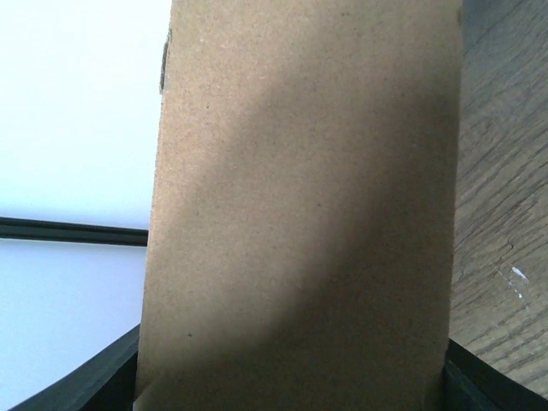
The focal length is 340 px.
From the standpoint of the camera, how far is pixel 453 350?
65 millimetres

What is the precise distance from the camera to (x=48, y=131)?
0.537 metres

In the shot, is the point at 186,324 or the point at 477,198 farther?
the point at 477,198

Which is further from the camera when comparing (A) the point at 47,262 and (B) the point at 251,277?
(A) the point at 47,262

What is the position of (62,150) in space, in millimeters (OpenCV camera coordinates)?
(-368, -100, 570)

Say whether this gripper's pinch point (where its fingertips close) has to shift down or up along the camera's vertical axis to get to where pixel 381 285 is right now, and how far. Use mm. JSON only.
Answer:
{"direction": "up", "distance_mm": 20}

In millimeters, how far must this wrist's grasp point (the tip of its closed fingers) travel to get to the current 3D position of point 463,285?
255

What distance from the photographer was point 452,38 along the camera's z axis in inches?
2.71

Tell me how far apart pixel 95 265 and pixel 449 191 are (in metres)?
0.756

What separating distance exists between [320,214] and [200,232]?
2.3cm

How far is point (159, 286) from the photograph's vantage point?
6.4cm

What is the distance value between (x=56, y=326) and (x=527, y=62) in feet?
2.428

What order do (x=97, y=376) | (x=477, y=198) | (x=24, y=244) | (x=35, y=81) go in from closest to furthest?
(x=97, y=376)
(x=477, y=198)
(x=35, y=81)
(x=24, y=244)

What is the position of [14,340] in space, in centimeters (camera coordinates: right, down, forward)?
(-42.2, 21.2, 53.3)

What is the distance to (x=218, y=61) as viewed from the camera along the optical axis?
65 millimetres

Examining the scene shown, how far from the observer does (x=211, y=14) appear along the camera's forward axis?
66 millimetres

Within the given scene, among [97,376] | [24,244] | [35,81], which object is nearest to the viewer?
[97,376]

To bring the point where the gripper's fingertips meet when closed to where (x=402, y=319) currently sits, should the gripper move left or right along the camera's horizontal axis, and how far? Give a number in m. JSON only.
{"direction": "right", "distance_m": 0.024}

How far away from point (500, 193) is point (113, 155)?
59.7 cm

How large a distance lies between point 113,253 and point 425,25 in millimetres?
780

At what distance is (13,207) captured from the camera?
0.621 metres

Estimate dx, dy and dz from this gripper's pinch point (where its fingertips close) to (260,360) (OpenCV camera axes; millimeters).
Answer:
(-4, -6, -33)

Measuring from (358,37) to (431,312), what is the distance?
0.187 feet

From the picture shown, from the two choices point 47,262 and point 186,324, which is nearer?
point 186,324

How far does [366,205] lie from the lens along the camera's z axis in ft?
0.213

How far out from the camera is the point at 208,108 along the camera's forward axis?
6.5cm

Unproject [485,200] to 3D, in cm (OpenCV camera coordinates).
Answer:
(17.8, -0.7, 28.4)
